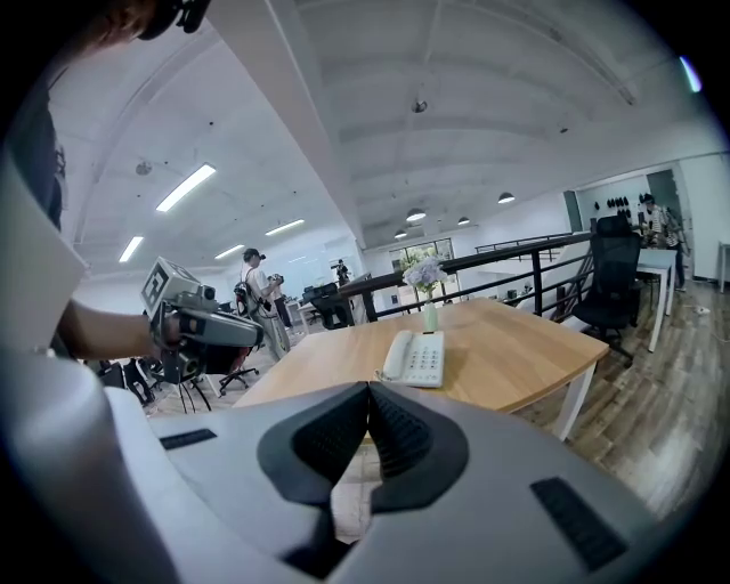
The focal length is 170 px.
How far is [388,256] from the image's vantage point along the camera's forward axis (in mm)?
6422

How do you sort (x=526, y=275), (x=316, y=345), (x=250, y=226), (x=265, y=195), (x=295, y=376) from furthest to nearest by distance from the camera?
(x=250, y=226) > (x=265, y=195) > (x=526, y=275) > (x=316, y=345) > (x=295, y=376)

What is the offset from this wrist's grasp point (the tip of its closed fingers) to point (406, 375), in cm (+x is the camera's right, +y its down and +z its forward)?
(11.0, 16.0, 33.1)

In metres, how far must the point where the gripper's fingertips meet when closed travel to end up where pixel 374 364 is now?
0.52

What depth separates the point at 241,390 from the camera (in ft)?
6.27

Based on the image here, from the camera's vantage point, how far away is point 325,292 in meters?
2.49

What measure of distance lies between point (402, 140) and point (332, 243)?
371.4 cm

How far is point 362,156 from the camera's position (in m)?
3.18

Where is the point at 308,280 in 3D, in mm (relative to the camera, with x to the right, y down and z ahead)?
(-2016, -584, 5615)

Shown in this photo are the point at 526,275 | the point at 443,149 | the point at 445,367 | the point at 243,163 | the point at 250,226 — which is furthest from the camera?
the point at 250,226

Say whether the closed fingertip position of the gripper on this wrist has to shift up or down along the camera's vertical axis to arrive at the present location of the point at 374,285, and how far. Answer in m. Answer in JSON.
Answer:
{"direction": "up", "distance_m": 0.128}

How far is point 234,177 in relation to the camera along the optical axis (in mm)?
2544

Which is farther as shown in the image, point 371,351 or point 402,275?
point 402,275

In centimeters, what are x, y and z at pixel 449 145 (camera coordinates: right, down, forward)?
(186.5, -348.0, 296.5)

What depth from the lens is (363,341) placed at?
81.9 centimetres

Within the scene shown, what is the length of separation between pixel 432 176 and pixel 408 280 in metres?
5.08

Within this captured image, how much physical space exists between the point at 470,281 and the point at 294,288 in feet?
19.25

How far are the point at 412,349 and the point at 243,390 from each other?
258.5 centimetres

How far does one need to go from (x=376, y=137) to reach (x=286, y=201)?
280.8 centimetres

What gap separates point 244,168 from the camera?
2.45 m

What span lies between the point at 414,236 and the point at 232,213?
238.71 inches

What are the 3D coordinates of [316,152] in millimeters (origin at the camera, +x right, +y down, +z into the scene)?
(-446, -1251, 1194)

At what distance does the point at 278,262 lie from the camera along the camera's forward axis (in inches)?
219.27

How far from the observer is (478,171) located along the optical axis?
3.85 metres

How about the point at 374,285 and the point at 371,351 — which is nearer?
the point at 371,351

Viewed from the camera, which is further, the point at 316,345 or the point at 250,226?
the point at 250,226

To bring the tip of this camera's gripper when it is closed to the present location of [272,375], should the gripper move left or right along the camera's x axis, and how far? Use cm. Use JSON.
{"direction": "left", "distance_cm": 40.9}
